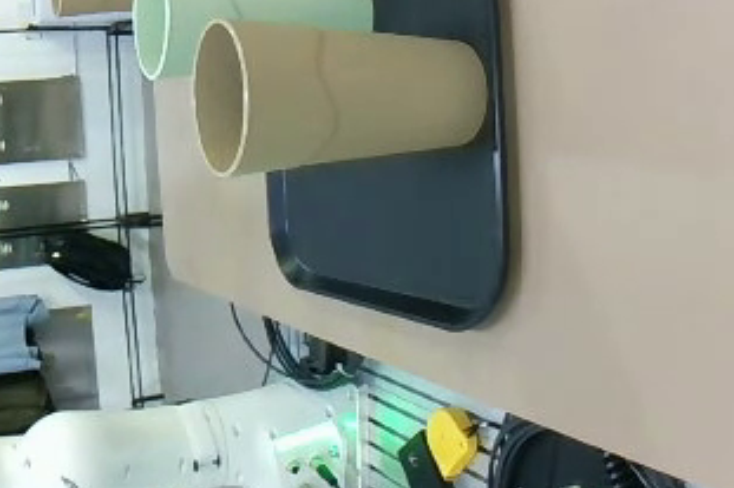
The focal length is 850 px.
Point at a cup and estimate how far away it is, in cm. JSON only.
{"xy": [291, 97], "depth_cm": 42.8}
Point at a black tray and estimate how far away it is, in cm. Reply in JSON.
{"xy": [402, 234], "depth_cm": 60.1}
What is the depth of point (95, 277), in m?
4.169
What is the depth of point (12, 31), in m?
4.038
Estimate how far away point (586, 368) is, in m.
0.444
